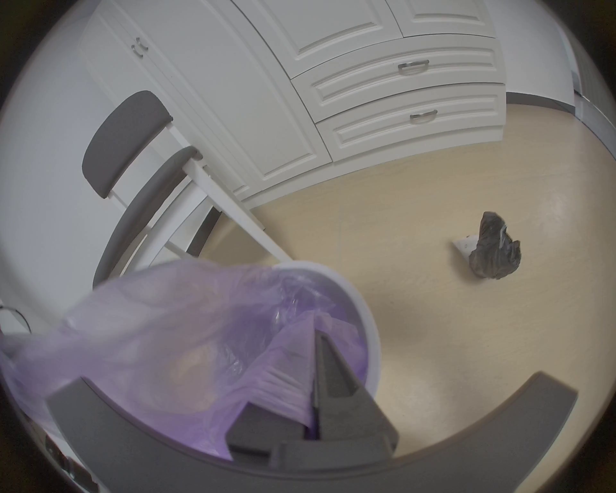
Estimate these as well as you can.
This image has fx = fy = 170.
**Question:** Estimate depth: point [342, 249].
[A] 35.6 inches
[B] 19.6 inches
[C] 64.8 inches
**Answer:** B

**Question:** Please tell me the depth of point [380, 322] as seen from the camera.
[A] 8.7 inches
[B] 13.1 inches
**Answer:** B

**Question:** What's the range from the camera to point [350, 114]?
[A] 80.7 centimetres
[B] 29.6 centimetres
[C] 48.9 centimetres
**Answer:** C

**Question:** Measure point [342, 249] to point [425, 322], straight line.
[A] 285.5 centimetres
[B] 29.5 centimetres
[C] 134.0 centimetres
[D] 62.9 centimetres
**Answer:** B

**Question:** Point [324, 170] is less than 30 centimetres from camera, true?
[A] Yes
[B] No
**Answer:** B

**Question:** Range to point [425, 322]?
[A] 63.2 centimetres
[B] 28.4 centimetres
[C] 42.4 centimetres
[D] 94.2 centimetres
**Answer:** B

